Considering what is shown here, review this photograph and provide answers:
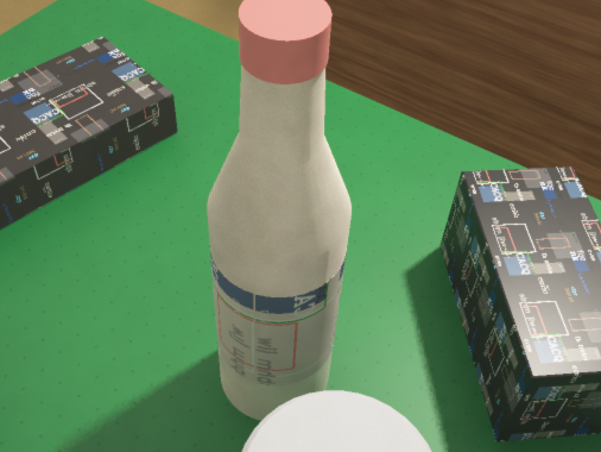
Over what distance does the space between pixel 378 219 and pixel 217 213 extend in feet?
0.697

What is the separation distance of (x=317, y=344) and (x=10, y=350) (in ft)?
0.601

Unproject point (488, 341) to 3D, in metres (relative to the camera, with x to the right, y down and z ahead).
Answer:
(0.100, 0.061, 0.392)

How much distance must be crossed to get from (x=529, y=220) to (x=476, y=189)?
0.033m

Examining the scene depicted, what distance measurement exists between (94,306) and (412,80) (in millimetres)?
540

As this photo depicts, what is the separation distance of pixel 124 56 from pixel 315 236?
30.3 cm

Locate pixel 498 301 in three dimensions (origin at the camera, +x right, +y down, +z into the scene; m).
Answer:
(0.100, 0.038, 0.374)

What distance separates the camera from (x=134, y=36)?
60.4 centimetres

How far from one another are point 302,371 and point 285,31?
184 mm

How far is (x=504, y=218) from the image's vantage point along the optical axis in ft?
1.307

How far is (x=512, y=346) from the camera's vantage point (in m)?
0.359

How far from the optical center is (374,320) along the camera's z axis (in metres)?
0.435

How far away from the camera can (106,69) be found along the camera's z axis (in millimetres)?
516

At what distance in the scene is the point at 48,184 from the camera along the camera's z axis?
18.60 inches

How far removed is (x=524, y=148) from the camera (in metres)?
0.831

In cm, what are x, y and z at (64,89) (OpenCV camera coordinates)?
(-16.1, -9.3, 50.0)

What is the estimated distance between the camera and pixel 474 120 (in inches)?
33.30

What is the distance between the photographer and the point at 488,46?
772 mm
